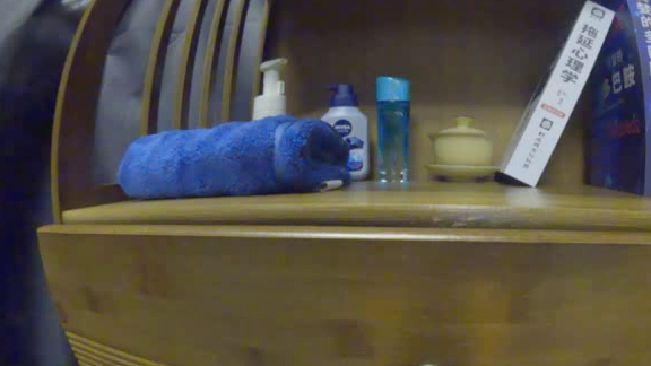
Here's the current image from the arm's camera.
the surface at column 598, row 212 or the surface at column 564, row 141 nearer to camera surface at column 598, row 212
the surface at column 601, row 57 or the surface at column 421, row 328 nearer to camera surface at column 421, row 328
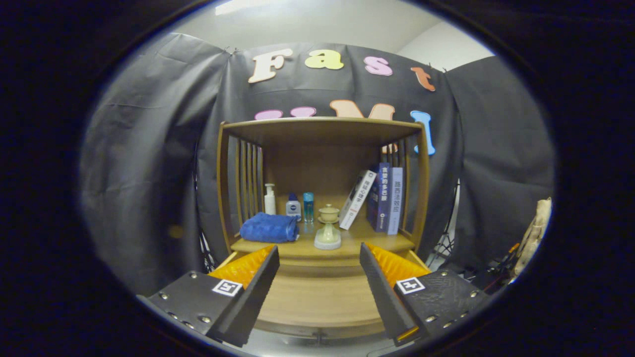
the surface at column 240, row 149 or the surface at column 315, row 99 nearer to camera surface at column 240, row 149
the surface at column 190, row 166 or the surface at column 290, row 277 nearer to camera surface at column 290, row 277
